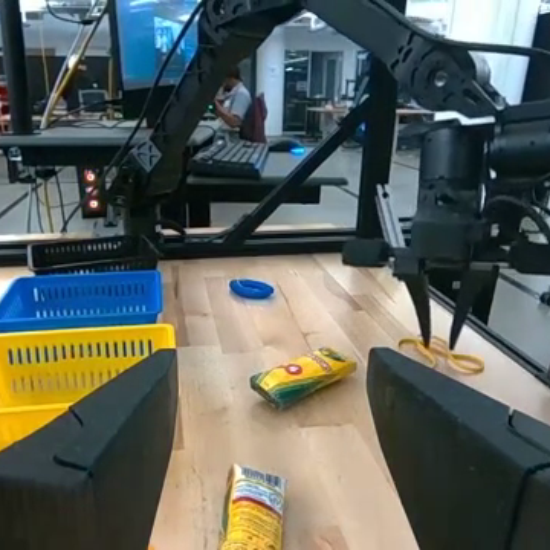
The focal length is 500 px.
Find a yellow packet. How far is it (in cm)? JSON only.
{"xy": [255, 488], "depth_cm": 28.7}
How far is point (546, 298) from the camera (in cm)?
264.1
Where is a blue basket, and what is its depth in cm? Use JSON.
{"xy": [49, 303], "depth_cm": 53.1}
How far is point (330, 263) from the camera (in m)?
0.740
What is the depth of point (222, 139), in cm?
126.9
